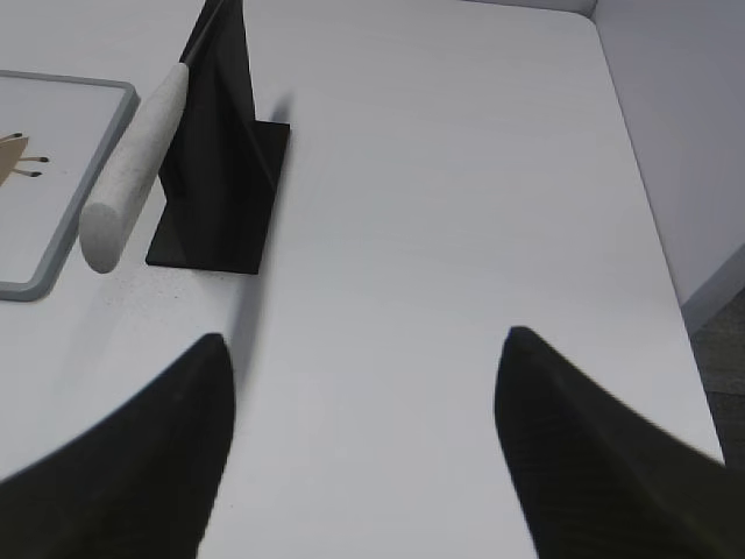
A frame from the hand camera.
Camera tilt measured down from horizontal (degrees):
56
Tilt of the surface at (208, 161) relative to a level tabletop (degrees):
90
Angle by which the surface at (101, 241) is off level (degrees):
60
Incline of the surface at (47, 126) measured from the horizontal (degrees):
1
